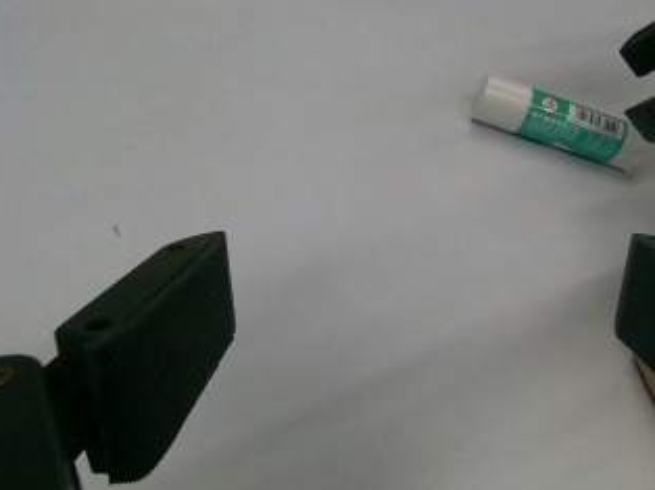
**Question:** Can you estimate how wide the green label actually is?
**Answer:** 23 millimeters.

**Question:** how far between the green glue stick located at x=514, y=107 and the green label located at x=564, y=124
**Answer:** 29 millimeters.

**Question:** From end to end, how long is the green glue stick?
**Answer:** 96 millimeters.

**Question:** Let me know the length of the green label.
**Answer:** 54 millimeters.

